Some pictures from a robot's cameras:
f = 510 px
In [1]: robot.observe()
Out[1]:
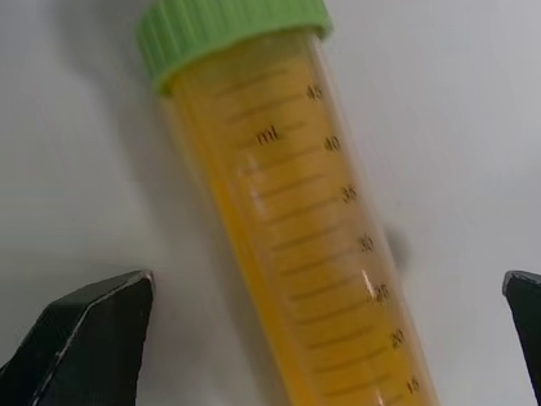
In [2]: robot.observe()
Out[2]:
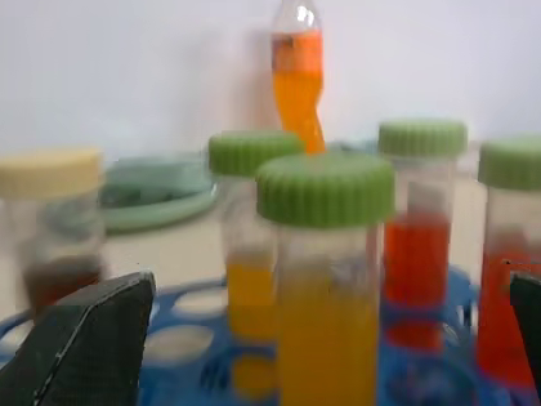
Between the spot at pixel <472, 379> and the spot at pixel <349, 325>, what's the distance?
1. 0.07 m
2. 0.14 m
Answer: 1.
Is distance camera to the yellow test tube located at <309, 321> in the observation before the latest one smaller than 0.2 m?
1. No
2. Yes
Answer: 2.
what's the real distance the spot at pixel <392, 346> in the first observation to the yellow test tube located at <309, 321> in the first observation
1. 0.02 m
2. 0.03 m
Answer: 1.
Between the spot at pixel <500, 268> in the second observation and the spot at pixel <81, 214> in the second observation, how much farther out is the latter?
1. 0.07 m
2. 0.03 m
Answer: 2.
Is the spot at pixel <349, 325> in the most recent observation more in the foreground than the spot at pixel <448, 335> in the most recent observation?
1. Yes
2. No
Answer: 1.
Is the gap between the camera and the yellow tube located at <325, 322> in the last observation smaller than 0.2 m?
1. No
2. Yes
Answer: 2.
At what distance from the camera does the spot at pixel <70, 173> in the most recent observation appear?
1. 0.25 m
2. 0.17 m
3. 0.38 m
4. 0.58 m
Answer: 2.
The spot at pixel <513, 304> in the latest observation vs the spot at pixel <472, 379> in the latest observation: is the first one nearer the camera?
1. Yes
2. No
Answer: 1.
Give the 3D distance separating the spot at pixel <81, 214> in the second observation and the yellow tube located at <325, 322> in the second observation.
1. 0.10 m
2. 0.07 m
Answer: 1.
